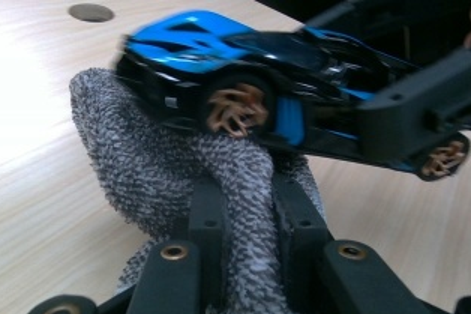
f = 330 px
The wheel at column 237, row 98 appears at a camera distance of 0.10 metres.
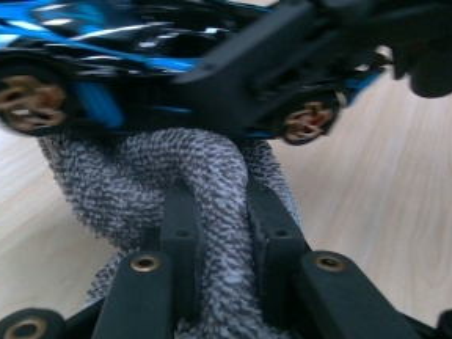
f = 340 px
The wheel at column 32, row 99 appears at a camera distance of 0.09 metres.
